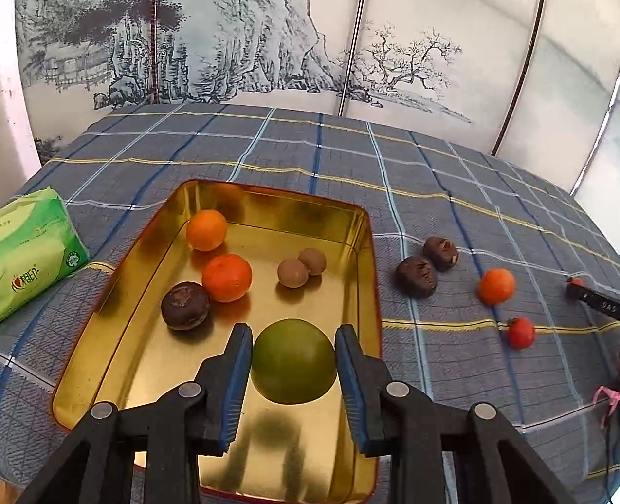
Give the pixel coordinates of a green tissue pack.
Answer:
[23,264]

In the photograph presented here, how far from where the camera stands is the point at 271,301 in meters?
0.241

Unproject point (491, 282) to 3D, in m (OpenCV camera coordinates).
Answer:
(0.181, 0.029, 0.258)

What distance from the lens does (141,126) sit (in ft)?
1.538

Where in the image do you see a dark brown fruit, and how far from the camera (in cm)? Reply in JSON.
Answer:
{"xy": [185, 306], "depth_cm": 19.4}

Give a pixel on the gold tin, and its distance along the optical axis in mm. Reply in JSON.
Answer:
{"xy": [365, 266], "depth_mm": 241}

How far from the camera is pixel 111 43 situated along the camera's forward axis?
499mm

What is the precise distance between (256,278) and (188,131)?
0.352 m

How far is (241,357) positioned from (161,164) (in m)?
0.367

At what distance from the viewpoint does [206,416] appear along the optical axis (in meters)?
0.068

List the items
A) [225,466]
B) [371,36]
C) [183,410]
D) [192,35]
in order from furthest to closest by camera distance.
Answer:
[371,36] → [192,35] → [225,466] → [183,410]

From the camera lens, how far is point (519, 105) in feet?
2.156

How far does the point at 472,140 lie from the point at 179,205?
83.9 cm

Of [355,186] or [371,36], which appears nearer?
[355,186]

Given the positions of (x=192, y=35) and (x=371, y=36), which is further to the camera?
(x=371, y=36)

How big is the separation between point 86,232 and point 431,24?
2.740 ft

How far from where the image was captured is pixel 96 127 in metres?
0.462

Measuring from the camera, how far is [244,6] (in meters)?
0.513

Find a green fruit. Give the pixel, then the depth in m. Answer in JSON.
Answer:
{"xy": [294, 362], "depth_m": 0.103}

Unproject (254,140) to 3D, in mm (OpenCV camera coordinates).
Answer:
(-89, -184, 463)

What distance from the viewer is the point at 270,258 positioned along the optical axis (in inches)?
10.78
